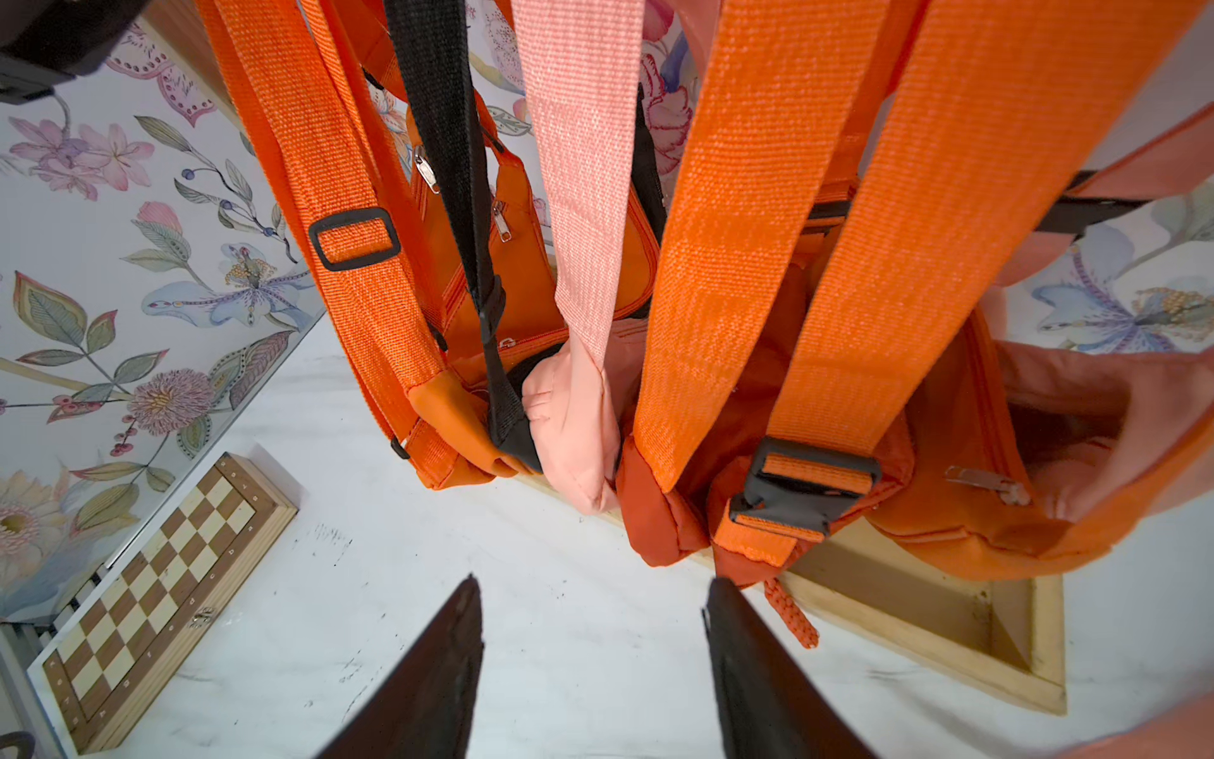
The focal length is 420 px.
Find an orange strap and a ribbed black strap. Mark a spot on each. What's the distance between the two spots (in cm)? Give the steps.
Orange strap: pixel (781, 83), depth ≈ 9.2 cm
Ribbed black strap: pixel (427, 33), depth ≈ 13.3 cm
Gap in the image plane ≈ 10.1 cm
Depth gap = 13.3 - 9.2 = 4.1 cm
Distance = √(gap in the image plane² + depth gap²) = √(10.1² + 4.1²) = 10.9 cm
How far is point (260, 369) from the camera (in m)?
0.659
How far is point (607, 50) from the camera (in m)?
0.120
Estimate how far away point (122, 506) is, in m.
0.569
